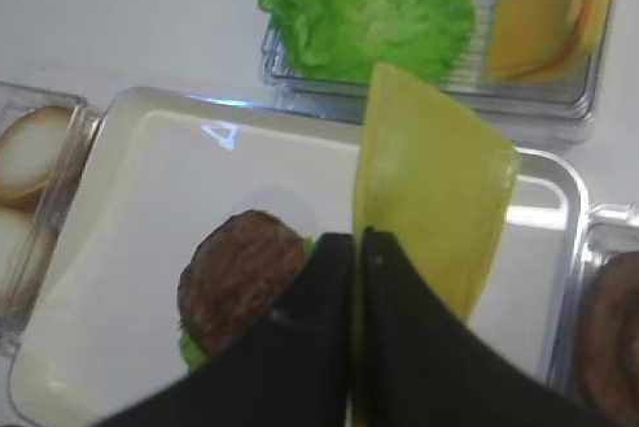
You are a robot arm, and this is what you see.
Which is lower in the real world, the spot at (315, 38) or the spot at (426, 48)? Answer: the spot at (426, 48)
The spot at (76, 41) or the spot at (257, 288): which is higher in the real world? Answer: the spot at (257, 288)
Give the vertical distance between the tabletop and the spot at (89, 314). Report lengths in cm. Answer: 0.0 cm
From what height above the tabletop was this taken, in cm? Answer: 37.0 cm
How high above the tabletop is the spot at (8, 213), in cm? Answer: 4.0 cm
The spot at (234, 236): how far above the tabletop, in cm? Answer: 3.8 cm
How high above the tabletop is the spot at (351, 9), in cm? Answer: 4.9 cm
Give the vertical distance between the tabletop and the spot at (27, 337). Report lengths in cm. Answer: 2.3 cm
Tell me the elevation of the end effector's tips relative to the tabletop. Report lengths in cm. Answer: 25.6 cm
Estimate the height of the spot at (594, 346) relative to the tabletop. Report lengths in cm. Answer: 5.5 cm
